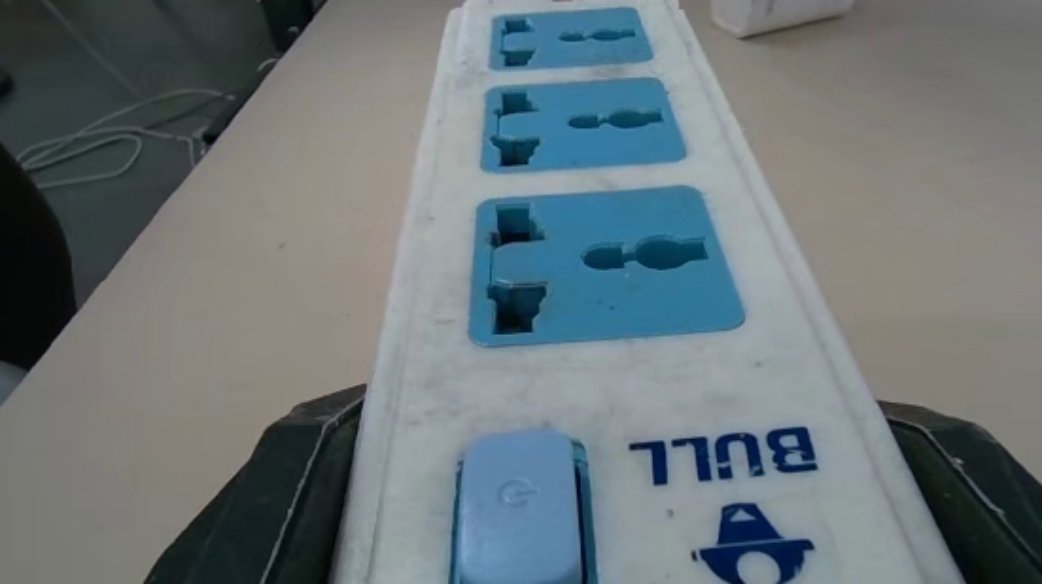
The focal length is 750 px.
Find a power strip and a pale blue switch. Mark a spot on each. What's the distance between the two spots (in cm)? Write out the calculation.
Power strip: pixel (619, 407), depth: about 7.6 cm
Pale blue switch: pixel (517, 539), depth: about 6.3 cm
Gap in the image plane: about 1.4 cm
Depth gap = 7.6 - 6.3 = 1.3 cm
Distance = sqrt(gap in the image plane^2 + depth gap^2) = sqrt(1.4^2 + 1.3^2) = 1.9 cm
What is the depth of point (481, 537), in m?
0.064
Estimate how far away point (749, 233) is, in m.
0.098
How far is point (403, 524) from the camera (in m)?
0.067
